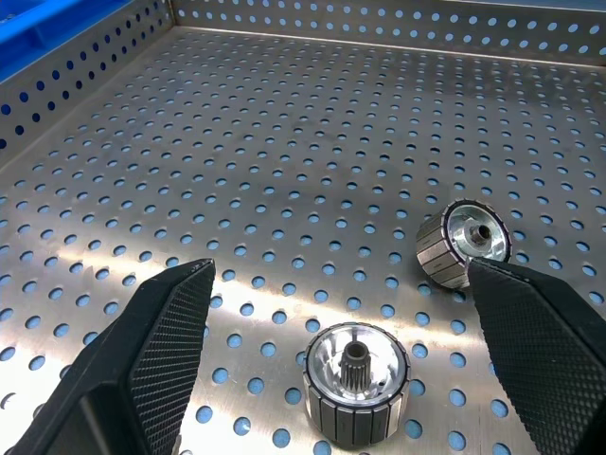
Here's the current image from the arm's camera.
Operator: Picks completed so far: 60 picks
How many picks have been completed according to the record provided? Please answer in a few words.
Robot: 60 picks
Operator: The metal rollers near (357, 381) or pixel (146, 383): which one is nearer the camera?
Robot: pixel (146, 383)
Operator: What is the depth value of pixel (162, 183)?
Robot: 24.0 cm
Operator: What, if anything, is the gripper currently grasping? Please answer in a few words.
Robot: Nothing; the gripper is open.
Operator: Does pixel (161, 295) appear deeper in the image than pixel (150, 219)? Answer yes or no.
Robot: no
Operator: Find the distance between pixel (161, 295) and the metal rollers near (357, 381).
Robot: 8.3 cm
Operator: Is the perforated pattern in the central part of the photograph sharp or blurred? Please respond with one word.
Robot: Sharp
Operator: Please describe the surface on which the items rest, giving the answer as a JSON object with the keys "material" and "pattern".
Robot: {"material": "metal", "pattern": "perforated with round holes"}
